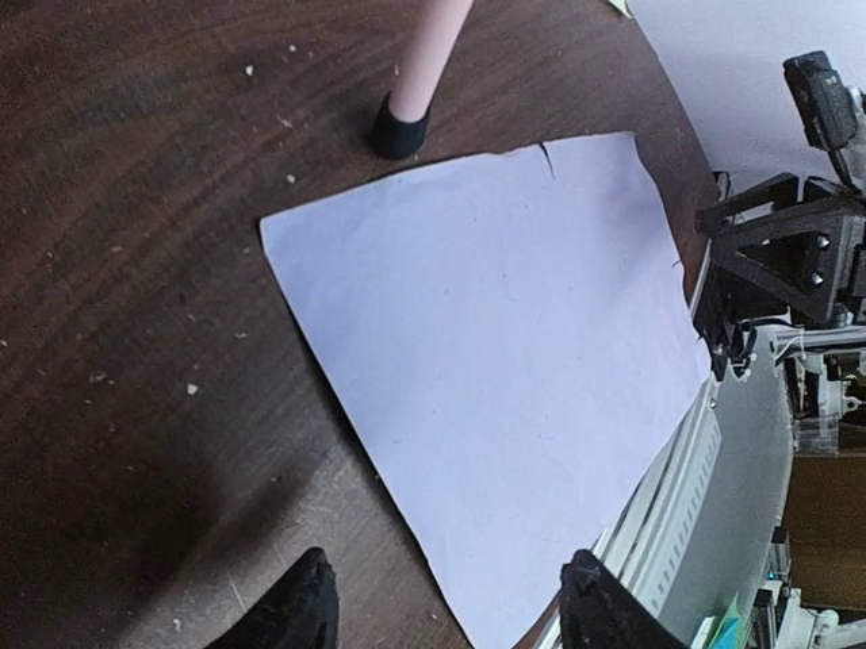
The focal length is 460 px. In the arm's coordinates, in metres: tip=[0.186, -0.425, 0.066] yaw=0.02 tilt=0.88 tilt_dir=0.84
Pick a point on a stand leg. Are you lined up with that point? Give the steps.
Stand leg: pixel (403, 114)
Going straight down, the gripper lands at: (335, 523)
Gap right in the picture ≈ 0.002 m
Gap up in the picture ≈ 0.132 m
Picture right, in the arm's axes = (cos(yaw), sin(yaw)) = (cos(0.02), sin(0.02)) = (1.000, 0.020)
Picture up, in the arm's axes = (-sin(yaw), cos(yaw)) = (-0.020, 1.000)
Move = gap right × picture right + gap up × picture up = 0.002 × (1.000, 0.020) + 0.132 × (-0.020, 1.000) = (-0.001, 0.132) m
New position = tip + move = (0.186, -0.425) + (-0.001, 0.132) = (0.185, -0.293) m
Length of the move = √((-0.001)² + 0.132²) = 0.132 m
Lined up (within 0.02 m)? 0.132 ≥ 0.02, so no
